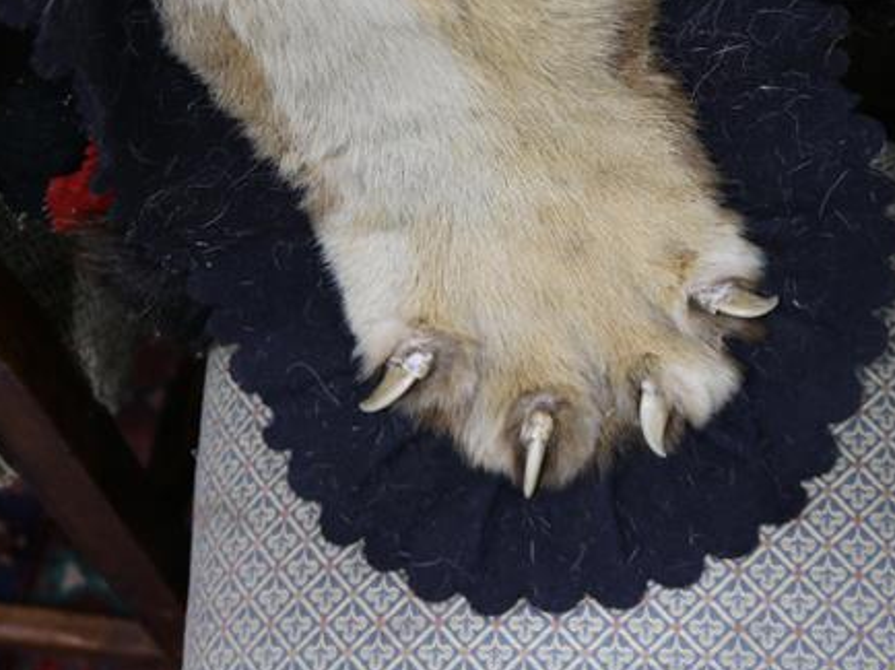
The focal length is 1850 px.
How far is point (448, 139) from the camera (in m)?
0.697
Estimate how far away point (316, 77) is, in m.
0.689
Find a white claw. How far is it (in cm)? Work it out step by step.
Position in the image: (535, 448)
Edge pixels: (528, 497), (539, 411)
Span in pixels = √((539 - 528)² + (497 - 411)²) = 87 px
Real span ≈ 3.4 cm
Depth = focal length · real span / span in pixels = 1850 · 3.4 / 87 = 72.3 cm
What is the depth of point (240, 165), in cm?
73.8
